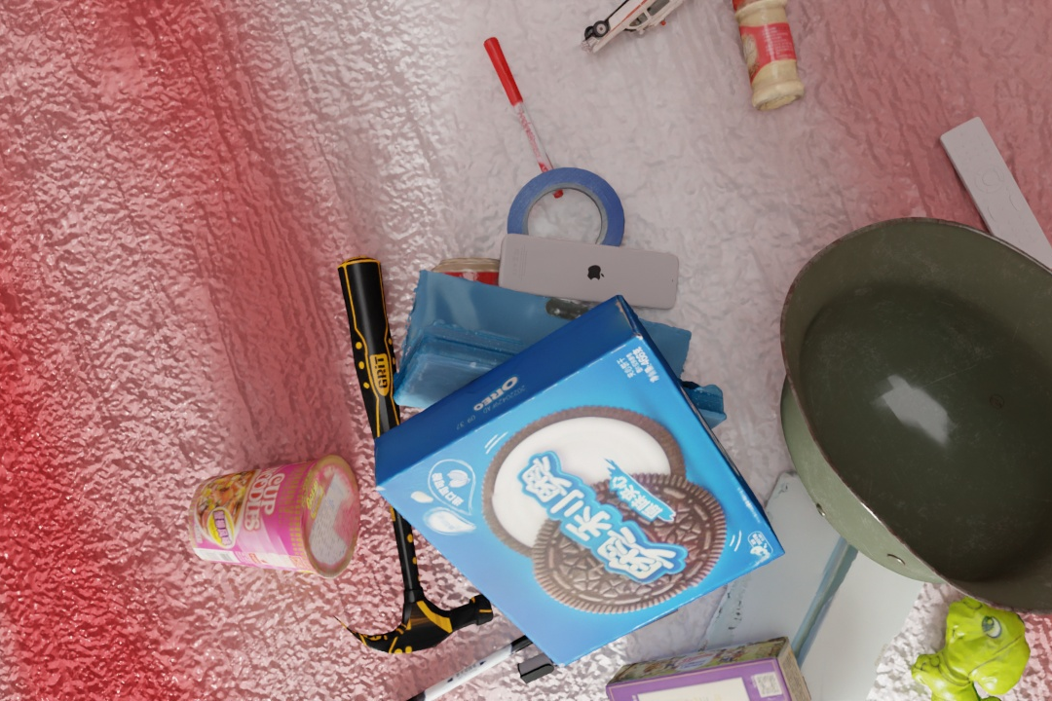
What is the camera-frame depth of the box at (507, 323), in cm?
66.5
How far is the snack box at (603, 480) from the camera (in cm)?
62.0
